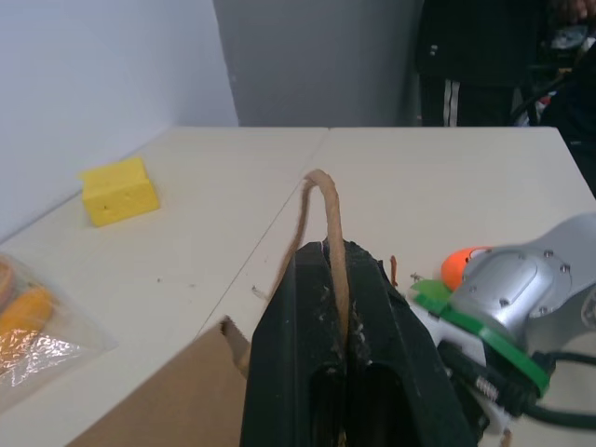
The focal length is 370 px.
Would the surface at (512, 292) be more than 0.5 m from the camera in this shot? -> no
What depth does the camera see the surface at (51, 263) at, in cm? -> roughly 48 cm
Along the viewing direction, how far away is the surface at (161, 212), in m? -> roughly 0.55 m
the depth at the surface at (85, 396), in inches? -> roughly 12 in
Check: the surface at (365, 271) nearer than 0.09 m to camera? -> yes
